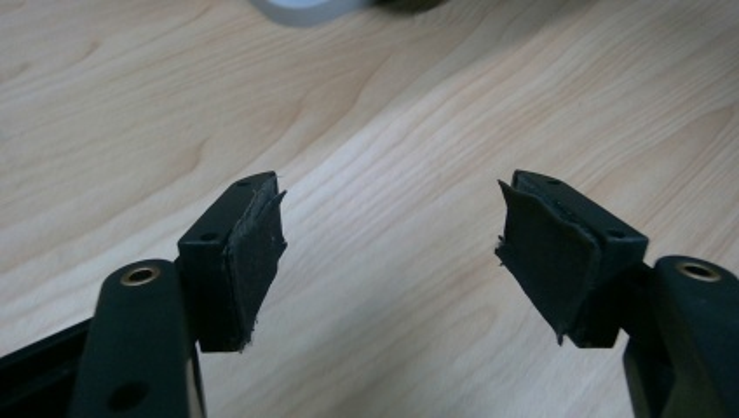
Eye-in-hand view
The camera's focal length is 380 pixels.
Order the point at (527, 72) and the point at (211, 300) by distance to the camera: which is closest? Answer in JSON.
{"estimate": "point at (211, 300)"}
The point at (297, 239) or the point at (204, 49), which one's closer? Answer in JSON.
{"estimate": "point at (297, 239)"}
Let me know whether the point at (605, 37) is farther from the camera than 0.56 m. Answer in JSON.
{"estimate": false}
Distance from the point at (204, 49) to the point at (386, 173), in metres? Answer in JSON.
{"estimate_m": 0.124}
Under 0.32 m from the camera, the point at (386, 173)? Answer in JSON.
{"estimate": true}
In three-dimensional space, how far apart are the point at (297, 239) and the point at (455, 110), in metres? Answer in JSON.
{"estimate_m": 0.104}
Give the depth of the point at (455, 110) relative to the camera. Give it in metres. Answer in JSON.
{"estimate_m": 0.189}
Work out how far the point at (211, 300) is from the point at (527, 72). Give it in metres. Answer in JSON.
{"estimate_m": 0.205}
